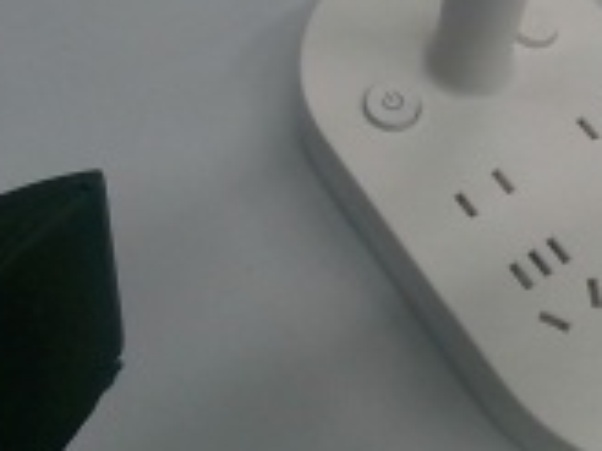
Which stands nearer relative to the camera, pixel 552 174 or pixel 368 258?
pixel 552 174

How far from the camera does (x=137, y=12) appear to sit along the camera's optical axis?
0.28 metres

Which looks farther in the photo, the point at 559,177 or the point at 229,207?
the point at 229,207

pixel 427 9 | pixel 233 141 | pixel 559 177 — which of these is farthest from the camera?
pixel 233 141

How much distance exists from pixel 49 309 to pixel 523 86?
0.17 metres

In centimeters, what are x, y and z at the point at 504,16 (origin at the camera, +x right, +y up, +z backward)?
(5.1, 5.2, -19.2)

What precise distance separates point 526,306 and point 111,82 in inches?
5.93

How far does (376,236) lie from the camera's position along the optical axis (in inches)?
8.87

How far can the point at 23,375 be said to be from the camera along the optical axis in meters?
0.08

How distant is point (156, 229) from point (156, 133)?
0.03 m

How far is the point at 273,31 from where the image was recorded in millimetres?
270

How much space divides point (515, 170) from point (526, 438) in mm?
70

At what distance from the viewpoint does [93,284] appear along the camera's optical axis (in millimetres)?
88

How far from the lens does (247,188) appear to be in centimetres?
24.8

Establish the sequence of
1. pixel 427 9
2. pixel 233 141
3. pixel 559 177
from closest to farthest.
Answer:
pixel 559 177
pixel 427 9
pixel 233 141

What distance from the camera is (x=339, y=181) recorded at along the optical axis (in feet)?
0.75

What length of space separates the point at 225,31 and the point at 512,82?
0.10 meters

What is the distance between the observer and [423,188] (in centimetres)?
21.2

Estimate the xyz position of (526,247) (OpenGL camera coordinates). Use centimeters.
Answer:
(5.9, -0.6, -20.4)

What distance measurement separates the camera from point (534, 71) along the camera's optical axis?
22.4 centimetres

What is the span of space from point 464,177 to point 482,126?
17 mm

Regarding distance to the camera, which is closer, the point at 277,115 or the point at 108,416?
the point at 108,416

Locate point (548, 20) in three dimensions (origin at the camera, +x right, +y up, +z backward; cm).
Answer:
(7.5, 6.2, -22.9)
